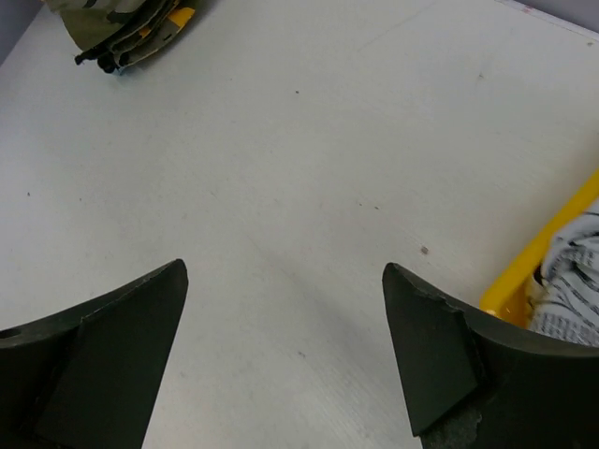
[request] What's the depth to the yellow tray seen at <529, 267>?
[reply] 22.6 cm
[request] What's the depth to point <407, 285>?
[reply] 12.0 cm
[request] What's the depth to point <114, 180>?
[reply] 45.6 cm
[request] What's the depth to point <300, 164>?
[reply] 36.6 cm
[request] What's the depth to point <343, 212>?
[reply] 34.0 cm
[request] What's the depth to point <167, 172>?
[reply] 42.7 cm
